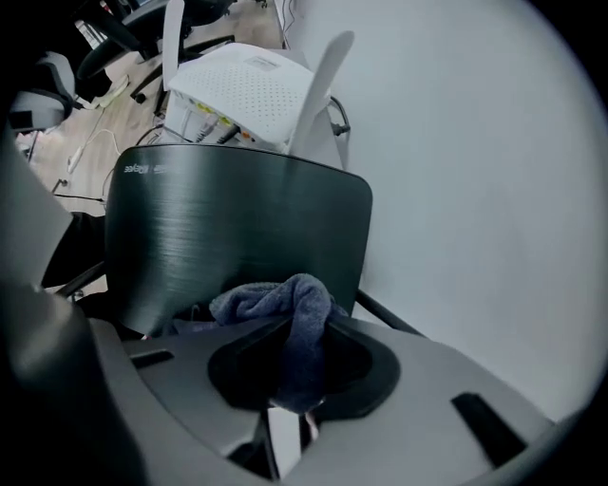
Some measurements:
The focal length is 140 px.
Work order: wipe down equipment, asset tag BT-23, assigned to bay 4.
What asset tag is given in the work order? BT-23
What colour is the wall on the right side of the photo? The wall is a pale greyish white.
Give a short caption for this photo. Gripper holding a cloth near networking equipment
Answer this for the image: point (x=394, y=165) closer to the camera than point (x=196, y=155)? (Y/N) N
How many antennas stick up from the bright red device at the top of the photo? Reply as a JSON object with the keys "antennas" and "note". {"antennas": 2, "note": "The device at the top is white, not bright red."}
